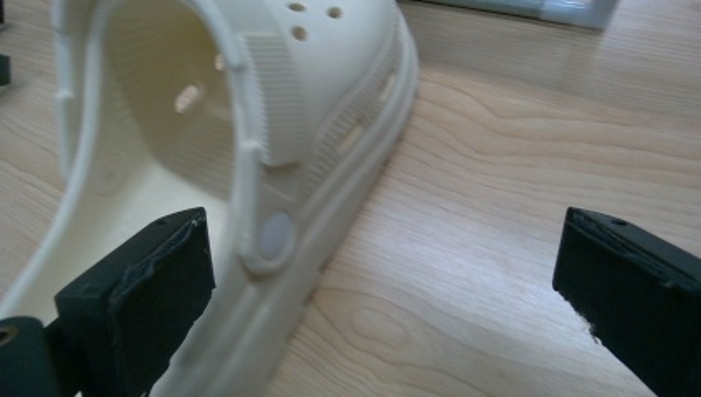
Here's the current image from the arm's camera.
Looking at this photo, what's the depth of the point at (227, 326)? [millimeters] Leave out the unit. 118
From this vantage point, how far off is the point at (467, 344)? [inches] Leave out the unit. 5.5
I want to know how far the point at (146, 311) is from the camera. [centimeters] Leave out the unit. 6.3
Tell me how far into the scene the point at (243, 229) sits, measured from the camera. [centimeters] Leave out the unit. 11.2
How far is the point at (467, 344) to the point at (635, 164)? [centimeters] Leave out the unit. 11.2
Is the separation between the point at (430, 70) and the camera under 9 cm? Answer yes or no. No.
